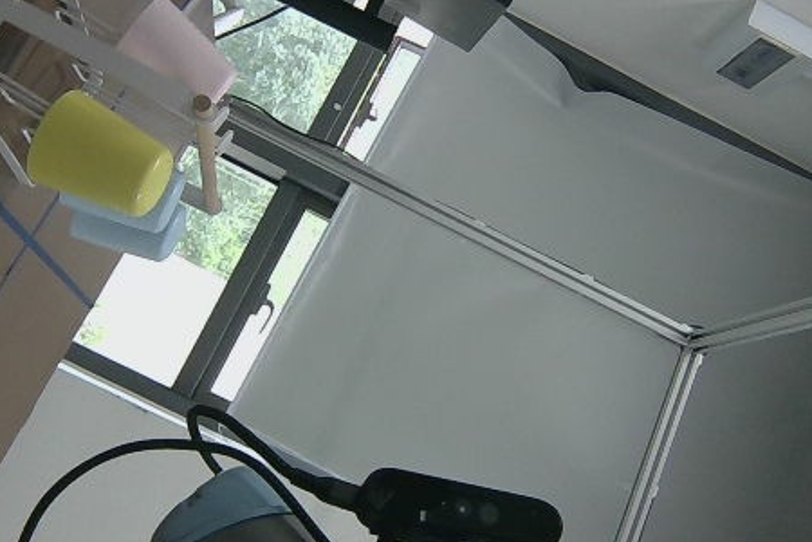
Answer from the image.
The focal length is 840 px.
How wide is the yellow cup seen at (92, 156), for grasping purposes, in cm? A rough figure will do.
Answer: 7 centimeters
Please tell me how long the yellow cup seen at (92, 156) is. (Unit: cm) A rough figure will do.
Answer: 10 centimeters
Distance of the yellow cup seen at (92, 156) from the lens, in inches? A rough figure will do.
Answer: 23 inches
